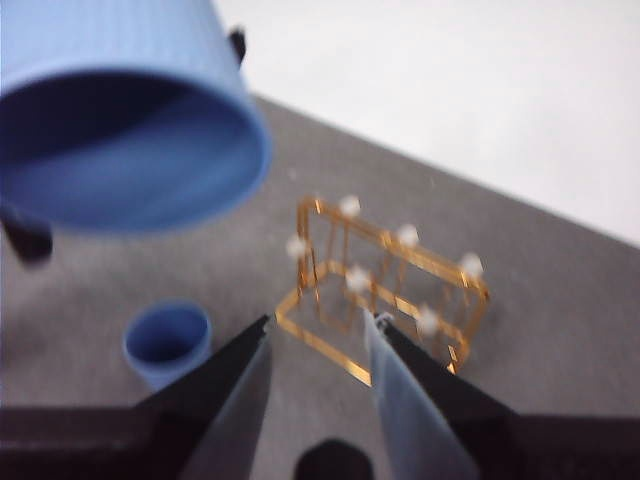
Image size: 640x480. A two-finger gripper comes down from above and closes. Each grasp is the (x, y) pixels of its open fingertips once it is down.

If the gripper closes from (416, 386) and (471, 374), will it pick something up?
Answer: No

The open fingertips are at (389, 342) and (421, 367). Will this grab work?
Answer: No

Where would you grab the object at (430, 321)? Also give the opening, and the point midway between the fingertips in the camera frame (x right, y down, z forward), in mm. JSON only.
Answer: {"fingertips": [[405, 326], [437, 349]], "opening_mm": 38, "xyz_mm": [92, 99, 449]}

